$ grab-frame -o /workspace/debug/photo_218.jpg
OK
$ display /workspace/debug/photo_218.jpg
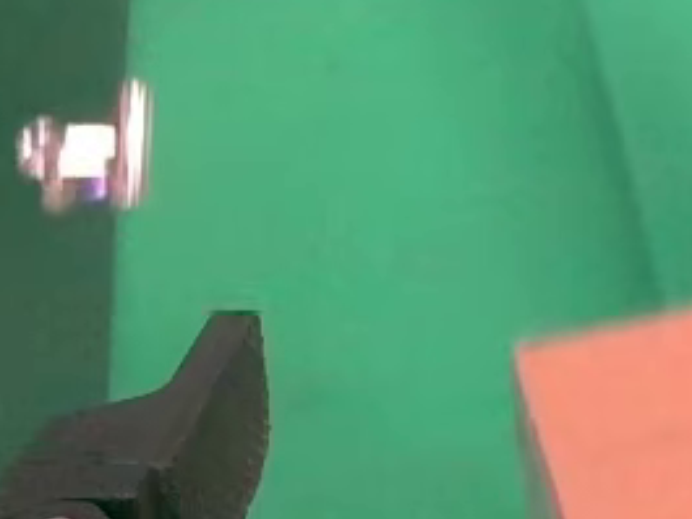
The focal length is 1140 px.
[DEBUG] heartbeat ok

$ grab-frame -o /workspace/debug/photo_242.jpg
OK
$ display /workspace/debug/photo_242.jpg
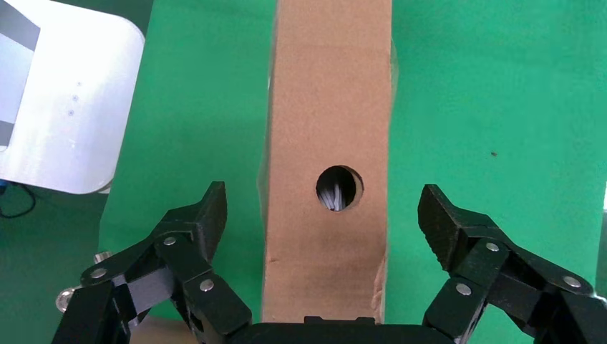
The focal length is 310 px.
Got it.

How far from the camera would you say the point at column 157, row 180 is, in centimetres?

39.1 centimetres

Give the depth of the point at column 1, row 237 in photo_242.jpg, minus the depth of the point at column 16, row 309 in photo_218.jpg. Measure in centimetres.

-26.2 centimetres

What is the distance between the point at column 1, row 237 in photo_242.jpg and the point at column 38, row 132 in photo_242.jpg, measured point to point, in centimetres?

15.7 centimetres

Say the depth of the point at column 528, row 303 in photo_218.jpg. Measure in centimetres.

57.9 centimetres

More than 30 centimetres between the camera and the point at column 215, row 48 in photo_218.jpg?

yep

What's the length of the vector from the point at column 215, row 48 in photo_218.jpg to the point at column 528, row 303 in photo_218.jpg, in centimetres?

28.1 centimetres

